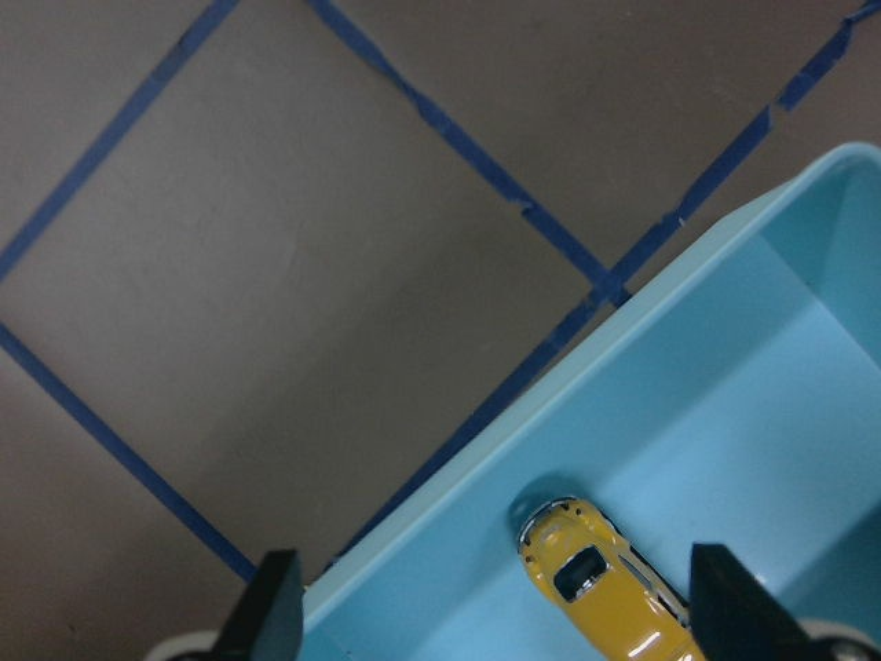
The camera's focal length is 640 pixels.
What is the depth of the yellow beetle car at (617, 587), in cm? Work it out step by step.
Real size ≈ 4.6 cm
Endpoints: (576, 625), (645, 562)
Size in the image = √((645 − 576)² + (625 − 562)²) = 93 px
Depth = focal length × real size ÷ size in the image = 640 × 4.6 ÷ 93 = 31.7 cm
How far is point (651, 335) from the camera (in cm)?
31.5
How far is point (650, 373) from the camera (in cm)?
31.6
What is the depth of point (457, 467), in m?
0.29
